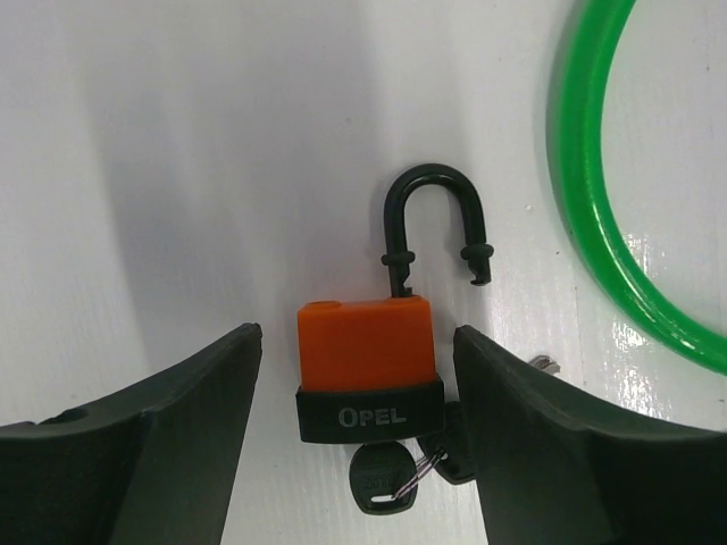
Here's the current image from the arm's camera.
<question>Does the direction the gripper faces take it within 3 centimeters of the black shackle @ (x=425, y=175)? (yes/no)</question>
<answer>no</answer>
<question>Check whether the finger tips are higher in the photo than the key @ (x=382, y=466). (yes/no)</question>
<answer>yes</answer>
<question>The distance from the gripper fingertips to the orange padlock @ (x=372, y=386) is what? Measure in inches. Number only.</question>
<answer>0.9</answer>
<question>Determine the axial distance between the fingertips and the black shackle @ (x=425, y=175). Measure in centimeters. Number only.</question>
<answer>3.4</answer>
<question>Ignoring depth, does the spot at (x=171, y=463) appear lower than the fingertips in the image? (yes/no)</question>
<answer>yes</answer>
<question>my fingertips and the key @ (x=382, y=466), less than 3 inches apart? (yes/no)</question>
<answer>yes</answer>
